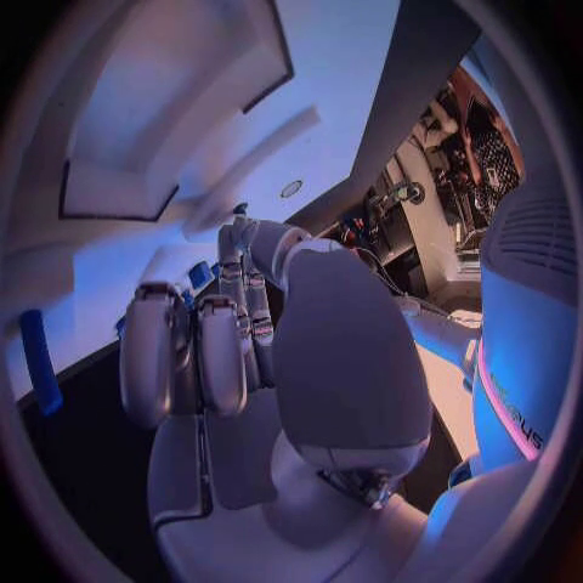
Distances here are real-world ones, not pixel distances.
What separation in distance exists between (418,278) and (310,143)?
10.569 feet

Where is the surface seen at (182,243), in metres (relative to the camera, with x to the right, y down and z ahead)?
(-0.084, -0.030, 0.114)

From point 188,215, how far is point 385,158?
29.8 cm

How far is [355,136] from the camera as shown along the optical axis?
11.5cm

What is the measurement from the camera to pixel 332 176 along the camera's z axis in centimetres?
17.8

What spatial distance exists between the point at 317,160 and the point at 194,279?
0.154 m

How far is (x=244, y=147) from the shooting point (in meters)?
0.071

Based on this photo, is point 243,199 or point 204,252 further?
point 204,252

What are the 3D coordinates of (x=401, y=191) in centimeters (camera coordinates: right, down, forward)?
(96.6, -66.9, 107.6)

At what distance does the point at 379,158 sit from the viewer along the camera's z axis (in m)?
0.203

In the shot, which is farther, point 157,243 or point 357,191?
point 357,191

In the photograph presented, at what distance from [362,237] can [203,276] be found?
0.575m

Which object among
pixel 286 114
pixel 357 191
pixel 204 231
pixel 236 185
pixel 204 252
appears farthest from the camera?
pixel 357 191

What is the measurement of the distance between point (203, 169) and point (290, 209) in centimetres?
15.0

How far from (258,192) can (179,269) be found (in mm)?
103

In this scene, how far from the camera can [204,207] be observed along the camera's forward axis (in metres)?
0.093

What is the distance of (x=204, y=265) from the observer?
0.163m

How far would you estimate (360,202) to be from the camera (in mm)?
485

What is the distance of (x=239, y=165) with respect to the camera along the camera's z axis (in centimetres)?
8.2

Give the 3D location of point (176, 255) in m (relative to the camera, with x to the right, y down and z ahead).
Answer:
(-0.097, -0.024, 0.122)

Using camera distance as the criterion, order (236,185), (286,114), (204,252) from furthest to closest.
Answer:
1. (204,252)
2. (236,185)
3. (286,114)

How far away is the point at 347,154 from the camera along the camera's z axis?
14.3 centimetres

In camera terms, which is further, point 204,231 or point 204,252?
point 204,252
